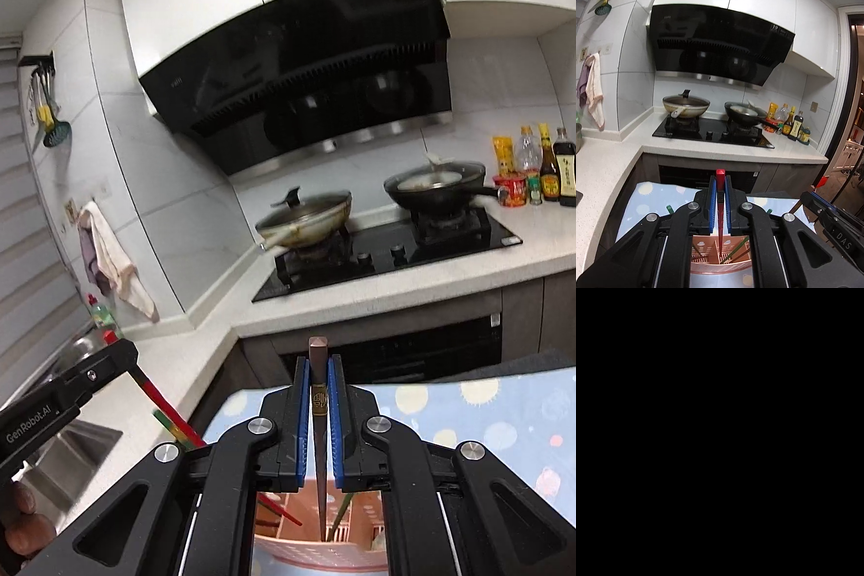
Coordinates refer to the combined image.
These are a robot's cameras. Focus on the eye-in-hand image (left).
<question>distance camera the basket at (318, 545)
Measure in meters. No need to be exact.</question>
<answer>0.17</answer>
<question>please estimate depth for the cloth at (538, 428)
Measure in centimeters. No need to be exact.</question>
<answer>27</answer>
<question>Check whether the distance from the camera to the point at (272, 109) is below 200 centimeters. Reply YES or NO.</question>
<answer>YES.</answer>
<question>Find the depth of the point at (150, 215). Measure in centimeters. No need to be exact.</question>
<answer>77</answer>
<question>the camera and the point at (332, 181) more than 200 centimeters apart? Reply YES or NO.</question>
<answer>NO.</answer>
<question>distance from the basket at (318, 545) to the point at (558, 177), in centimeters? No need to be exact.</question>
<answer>114</answer>
